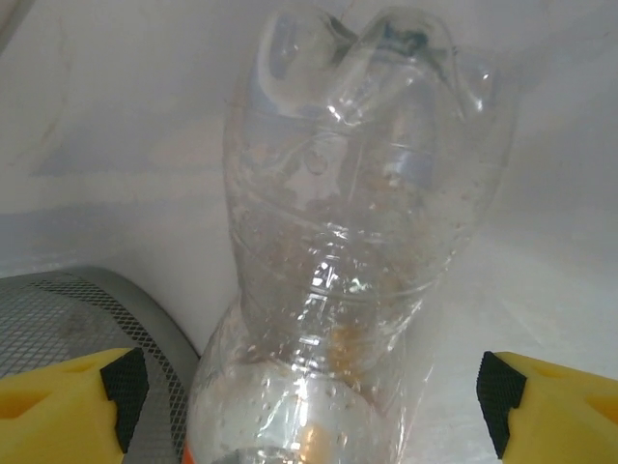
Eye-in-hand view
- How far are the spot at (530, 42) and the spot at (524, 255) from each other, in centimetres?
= 6.4
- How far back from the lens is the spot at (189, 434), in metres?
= 0.115
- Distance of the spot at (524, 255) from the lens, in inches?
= 4.7
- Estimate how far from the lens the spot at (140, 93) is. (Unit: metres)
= 0.191
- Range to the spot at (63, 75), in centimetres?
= 22.0
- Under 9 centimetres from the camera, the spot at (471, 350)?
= No.
